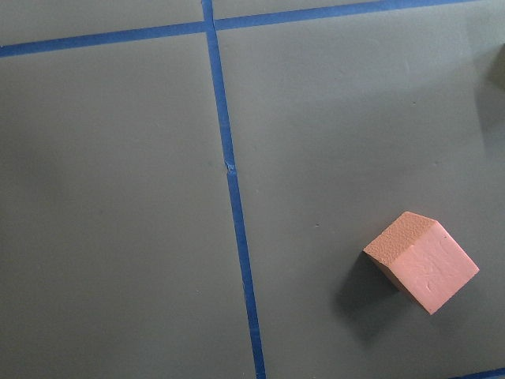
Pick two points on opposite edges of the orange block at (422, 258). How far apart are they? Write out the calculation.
Real span ≈ 6.2 cm
Opposite edges: (396, 284), (448, 234)
Span in pixels = √((448 − 396)² + (284 − 234)²) = 72 px
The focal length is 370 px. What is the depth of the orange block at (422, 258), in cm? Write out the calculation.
Depth = focal length × real span ÷ span in pixels = 370 × 6.2 ÷ 72 = 31.9 cm
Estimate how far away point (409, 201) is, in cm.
37.0
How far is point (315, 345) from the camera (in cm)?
37.5
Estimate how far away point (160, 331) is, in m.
0.36
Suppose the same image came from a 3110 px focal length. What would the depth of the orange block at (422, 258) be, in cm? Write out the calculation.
Depth = focal length × real span ÷ span in pixels = 3110 × 6.2 ÷ 72 = 267.8 cm
